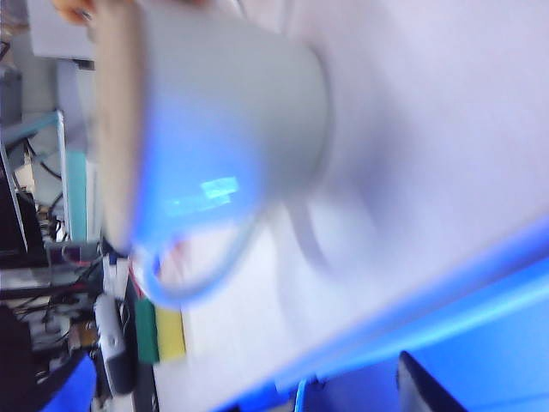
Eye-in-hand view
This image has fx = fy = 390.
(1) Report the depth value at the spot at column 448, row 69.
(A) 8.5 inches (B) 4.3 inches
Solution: B
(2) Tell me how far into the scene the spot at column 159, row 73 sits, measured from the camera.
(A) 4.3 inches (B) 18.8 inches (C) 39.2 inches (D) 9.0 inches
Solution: A
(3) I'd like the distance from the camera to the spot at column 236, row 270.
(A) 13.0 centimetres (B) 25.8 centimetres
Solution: B
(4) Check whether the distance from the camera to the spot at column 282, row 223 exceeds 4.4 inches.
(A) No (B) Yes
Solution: B
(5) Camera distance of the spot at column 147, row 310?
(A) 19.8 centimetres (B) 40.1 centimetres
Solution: B
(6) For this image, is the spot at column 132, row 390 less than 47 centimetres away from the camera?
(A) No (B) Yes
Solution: A
